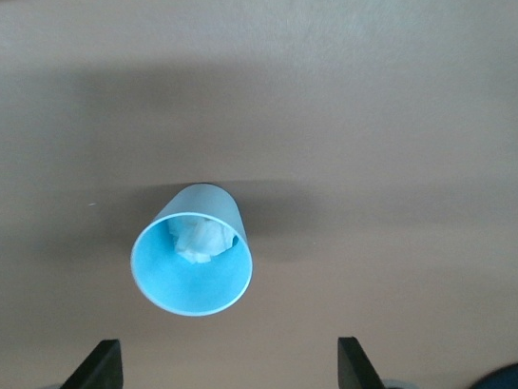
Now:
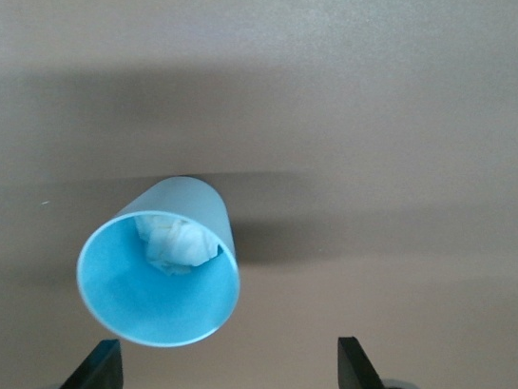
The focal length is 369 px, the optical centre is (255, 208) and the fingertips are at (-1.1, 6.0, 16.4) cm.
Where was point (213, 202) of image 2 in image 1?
[229, 204]
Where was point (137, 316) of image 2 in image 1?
[169, 292]
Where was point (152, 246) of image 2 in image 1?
[180, 240]
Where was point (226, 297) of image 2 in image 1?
[239, 279]
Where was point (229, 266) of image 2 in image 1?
[243, 255]
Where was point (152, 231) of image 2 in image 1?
[181, 228]
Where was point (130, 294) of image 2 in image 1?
[164, 276]
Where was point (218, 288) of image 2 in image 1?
[233, 272]
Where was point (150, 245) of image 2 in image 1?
[179, 239]
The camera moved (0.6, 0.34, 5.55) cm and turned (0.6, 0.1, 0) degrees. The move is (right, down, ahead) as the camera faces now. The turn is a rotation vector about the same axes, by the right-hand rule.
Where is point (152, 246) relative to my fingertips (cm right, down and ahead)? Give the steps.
Match in image 1: (180, 240)
Lens distortion: small
With the camera's turn undone = (180, 240) rotated by (-0.6, -0.1, 0) degrees = (179, 244)
Shift in x = 179 − 152 = 27 px
Pixels from centre = 179 − 255 = -76 px
Depth = (focal length × move right − pixels from centre × move ahead) / shift = (369 × 0.6 − (-76) × 5.55) / 27 = (221.4 − (-421.8)) / 27 = 643.2 / 27 = 23.8 cm
Right of the camera = (x − centre x) × depth / focal length = (152 − 255) × 23.8 / 369 = -6.6 cm
Down from the camera = (y − centre y) × depth / focal length = (246 − 208) × 23.8 / 369 = 2.5 cm
Offset = (right, down, depth) − fingertips = (-6.6, 2.5, 23.8) − (-1.1, 6.0, 16.4) = (-5.5, -3.5, 7.4) cm
Would the fingertips close on that exact spot? no
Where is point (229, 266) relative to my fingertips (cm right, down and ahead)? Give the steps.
Match in image 1: (243, 255)
Lens distortion: small, but there's too little parallax to triangulate reliably
Depth by eye ≈ 20.8 cm
Right of the camera = (x − centre x) × depth / focal length = (229 − 255) × 20.8 / 369 = -1.5 cm
Down from the camera = (y − centre y) × depth / focal length = (266 − 208) × 20.8 / 369 = 3.3 cm
Offset = (right, down, depth) − fingertips = (-1.5, 3.3, 20.8) − (-1.1, 6.0, 16.4) = (-0.4, -2.7, 4.4) cm
Would the fingertips close on that exact spot? no
